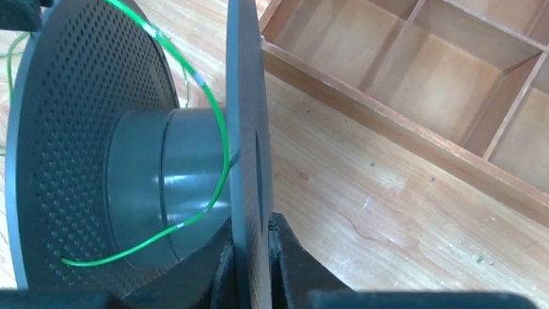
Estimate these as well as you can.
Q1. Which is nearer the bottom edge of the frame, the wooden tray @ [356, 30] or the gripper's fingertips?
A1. the gripper's fingertips

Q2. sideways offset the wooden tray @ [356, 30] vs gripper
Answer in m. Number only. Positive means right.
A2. 0.069

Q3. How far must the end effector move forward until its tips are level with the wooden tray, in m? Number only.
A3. 0.204

